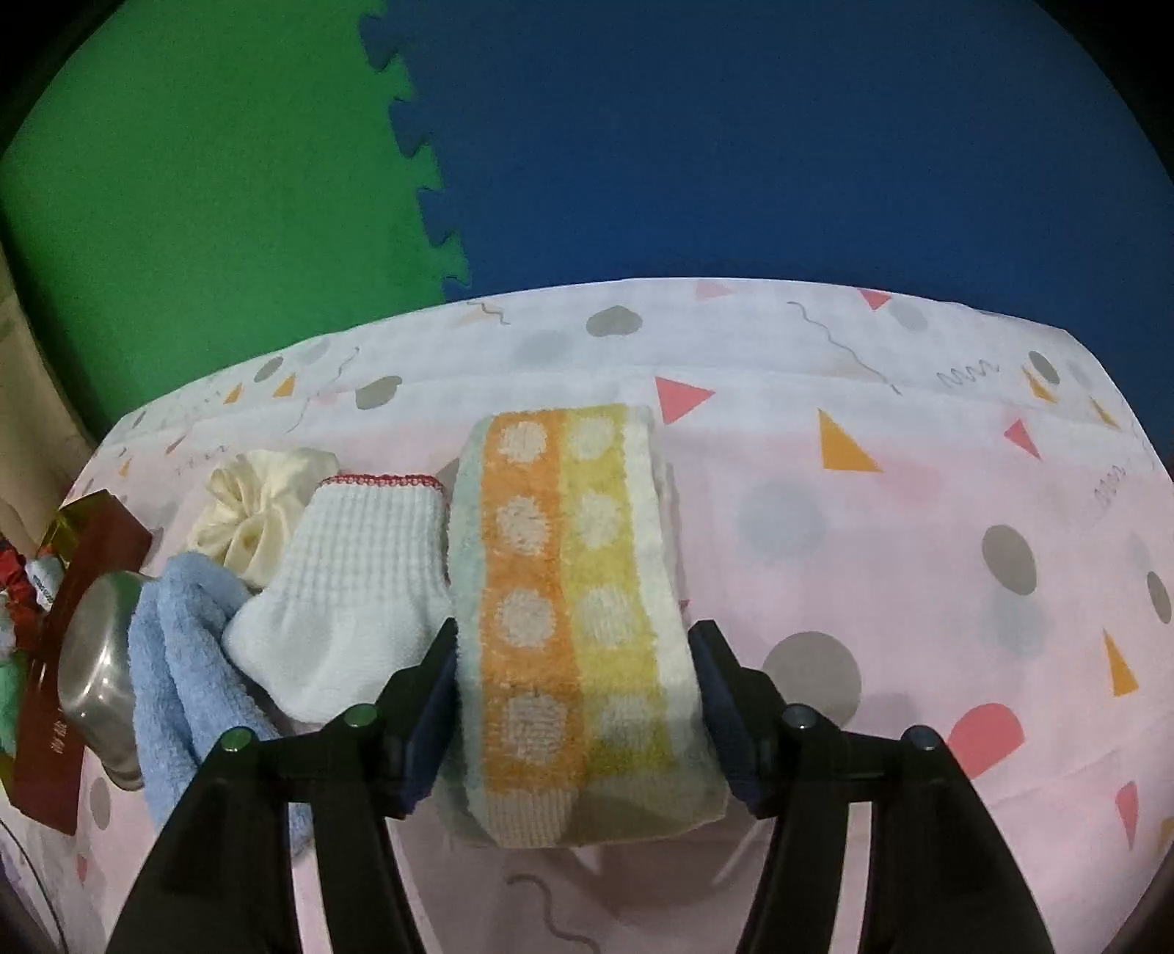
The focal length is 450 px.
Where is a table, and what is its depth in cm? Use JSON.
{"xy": [918, 514], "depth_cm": 13.2}
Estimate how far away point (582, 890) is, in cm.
8.2
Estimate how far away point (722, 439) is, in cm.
16.9
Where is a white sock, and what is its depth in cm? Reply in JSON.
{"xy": [353, 580], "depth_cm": 11.9}
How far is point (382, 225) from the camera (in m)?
0.258
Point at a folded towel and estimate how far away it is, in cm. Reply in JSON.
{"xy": [573, 624], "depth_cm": 10.0}
